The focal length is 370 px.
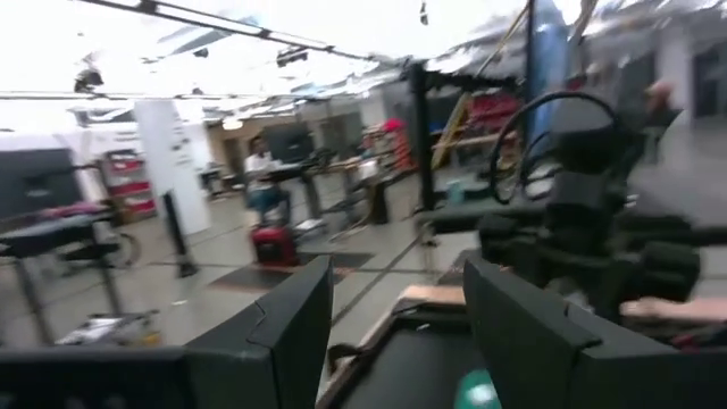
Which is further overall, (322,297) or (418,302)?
(418,302)

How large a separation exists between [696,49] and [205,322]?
5819 mm

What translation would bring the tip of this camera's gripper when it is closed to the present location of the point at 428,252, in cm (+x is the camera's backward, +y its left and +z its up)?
(-109.5, -19.3, -12.8)

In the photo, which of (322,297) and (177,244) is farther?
(177,244)

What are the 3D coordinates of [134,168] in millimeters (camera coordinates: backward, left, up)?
(-4538, 2888, 488)

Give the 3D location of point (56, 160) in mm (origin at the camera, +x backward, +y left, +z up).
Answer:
(-2233, 1908, 290)

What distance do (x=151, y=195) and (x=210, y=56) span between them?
2024 millimetres

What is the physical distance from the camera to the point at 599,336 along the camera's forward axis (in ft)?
0.201

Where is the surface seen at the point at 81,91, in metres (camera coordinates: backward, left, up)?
(-4.117, 3.234, 1.319)

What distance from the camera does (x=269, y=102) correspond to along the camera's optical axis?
542.0cm

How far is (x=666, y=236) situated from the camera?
81.3 cm

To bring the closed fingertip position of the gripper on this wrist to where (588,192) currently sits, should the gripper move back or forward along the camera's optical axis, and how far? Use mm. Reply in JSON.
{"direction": "forward", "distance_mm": 225}

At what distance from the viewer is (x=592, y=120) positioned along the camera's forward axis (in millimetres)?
351

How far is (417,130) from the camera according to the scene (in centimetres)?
92.8

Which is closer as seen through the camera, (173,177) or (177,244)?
(177,244)

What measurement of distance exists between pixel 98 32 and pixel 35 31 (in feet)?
1.730

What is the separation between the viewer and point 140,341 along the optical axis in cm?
267.8

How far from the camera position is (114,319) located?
281.8 centimetres

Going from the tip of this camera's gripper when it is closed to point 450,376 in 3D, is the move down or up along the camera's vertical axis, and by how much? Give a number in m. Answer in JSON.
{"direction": "down", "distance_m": 0.240}

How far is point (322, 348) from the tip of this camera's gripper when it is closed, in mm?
32

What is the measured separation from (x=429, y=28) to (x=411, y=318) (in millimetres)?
4550

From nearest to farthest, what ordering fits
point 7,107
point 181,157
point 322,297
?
point 322,297, point 7,107, point 181,157

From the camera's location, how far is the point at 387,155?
5.012m

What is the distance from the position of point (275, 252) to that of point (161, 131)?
2.205 m

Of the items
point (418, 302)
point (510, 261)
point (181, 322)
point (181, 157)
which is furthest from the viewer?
point (181, 157)

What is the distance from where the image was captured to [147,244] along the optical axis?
16.168 ft

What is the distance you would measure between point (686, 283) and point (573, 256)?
87mm
